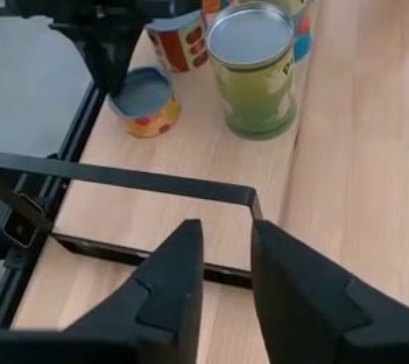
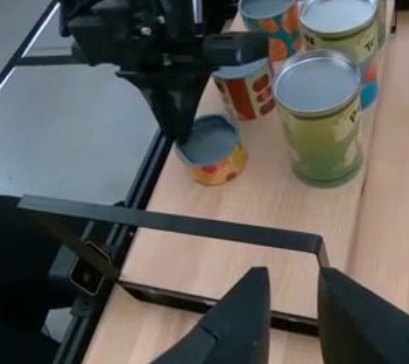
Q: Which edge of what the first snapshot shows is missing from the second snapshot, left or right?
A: right
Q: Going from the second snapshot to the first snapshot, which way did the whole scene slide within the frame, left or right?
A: left
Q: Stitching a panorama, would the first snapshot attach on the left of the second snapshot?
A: no
